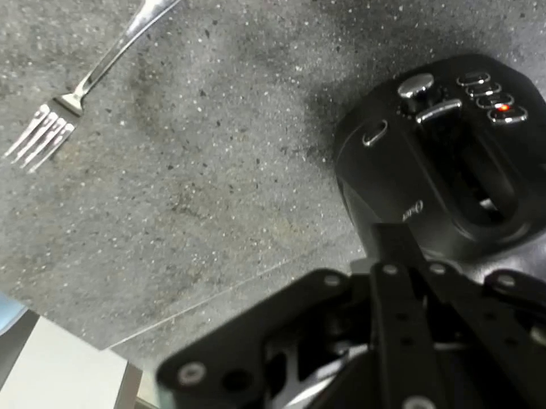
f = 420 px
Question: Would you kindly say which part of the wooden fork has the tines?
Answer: The fork is actually shiny metal rather than wooden, and its tines are at the end pointing toward the lower left.

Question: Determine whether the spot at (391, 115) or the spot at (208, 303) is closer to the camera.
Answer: The spot at (391, 115).

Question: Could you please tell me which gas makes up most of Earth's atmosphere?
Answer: Nitrogen

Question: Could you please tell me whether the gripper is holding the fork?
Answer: No, the fork is lying free on the grey surface, away from the gripper.

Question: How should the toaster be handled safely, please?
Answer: Keep metal utensils out of its slot and let it cool before touching the metal parts.

